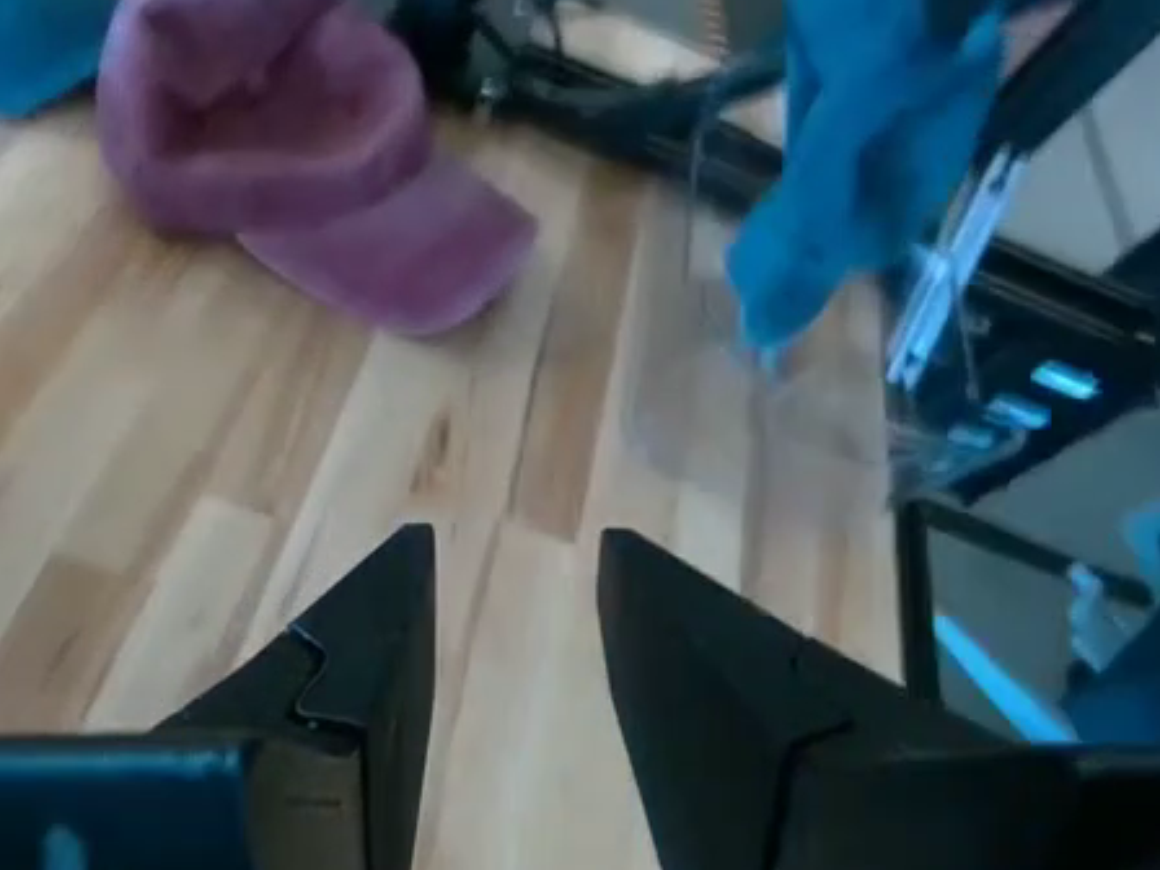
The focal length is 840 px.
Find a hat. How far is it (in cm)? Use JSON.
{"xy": [262, 104], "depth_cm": 48.2}
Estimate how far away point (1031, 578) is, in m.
1.38
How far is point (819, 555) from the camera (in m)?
0.45
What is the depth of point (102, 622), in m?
0.34
